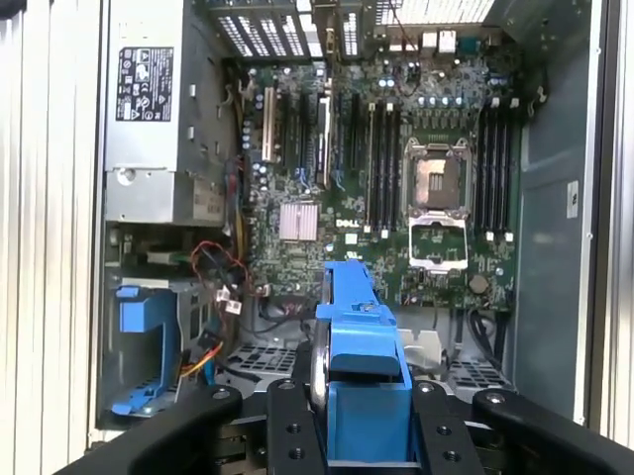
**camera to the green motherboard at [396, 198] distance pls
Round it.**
0.46m

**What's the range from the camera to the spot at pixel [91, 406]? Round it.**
0.34m

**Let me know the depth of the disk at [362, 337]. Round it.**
0.12m

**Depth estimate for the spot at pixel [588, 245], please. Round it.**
0.31m

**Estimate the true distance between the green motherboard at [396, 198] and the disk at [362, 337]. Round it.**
0.36m

